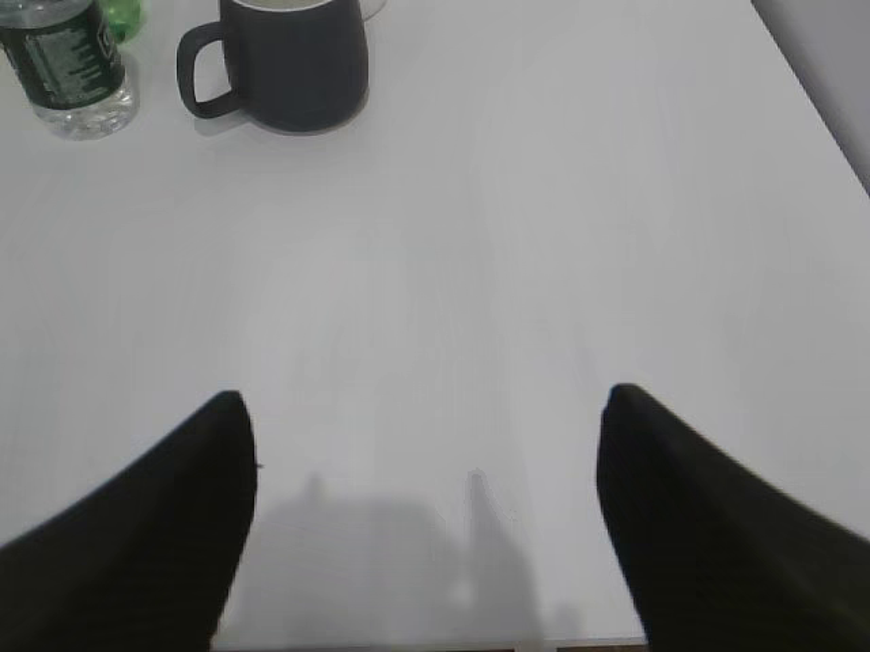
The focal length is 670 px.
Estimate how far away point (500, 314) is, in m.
0.35
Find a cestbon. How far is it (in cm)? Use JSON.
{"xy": [65, 75], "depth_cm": 37.7}
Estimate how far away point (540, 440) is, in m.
0.31
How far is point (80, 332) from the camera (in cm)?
33.4
